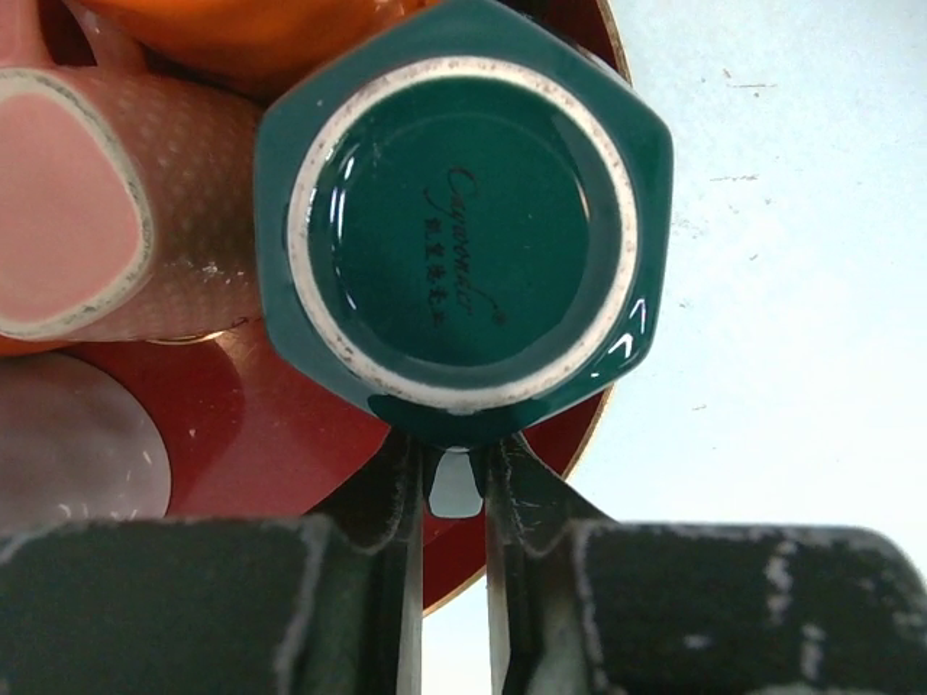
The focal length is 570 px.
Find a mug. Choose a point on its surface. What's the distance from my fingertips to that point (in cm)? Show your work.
Where the fingertips would meet: pixel (457, 414), depth ~ 14.9 cm
Mug: pixel (468, 177), depth ~ 8.3 cm
Forward = object depth - fingertip depth = 8.3 - 14.9 = -6.6 cm
Right of the fingertips ~ 0.2 cm
Down from the fingertips ~ -4.3 cm
Distance = sqrt(forward**2 + right**2 + down**2) = sqrt((-6.6)**2 + 0.2**2 + (-4.3)**2) = 7.9 cm
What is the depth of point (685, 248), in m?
0.18
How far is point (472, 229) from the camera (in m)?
0.08
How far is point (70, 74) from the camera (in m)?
0.09
